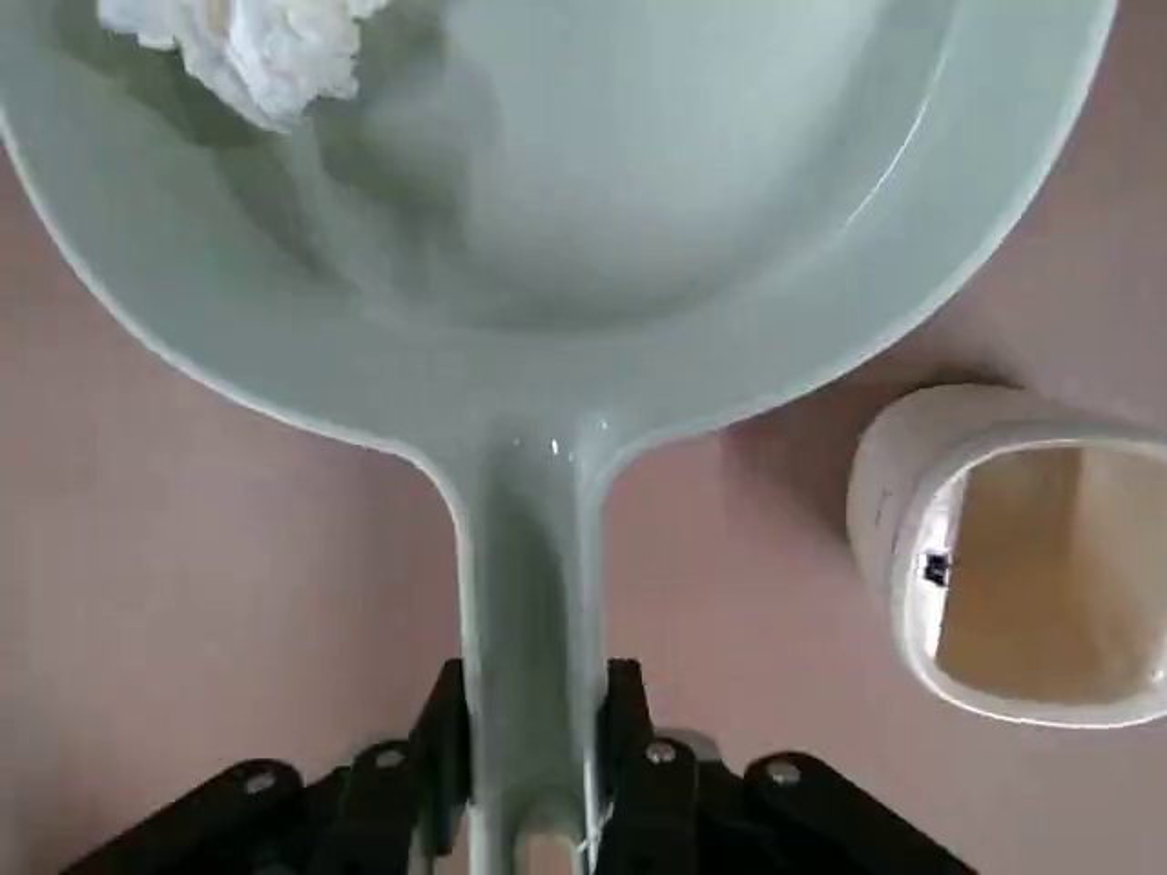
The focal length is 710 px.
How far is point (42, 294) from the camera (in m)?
0.47
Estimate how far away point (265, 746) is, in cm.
53.7
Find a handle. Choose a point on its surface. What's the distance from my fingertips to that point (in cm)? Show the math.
Where the fingertips would meet: pixel (547, 688), depth: about 15.6 cm
Handle: pixel (524, 493), depth: about 14.0 cm
Ahead = object depth - fingertip depth = 14.0 - 15.6 = -1.6 cm
Right of the fingertips: about -0.4 cm
Down from the fingertips: about -4.4 cm
Straight-line distance = sqrt(ahead^2 + right^2 + down^2) = sqrt((-1.6)^2 + (-0.4)^2 + (-4.4)^2) = 4.7 cm
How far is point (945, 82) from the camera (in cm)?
15.5
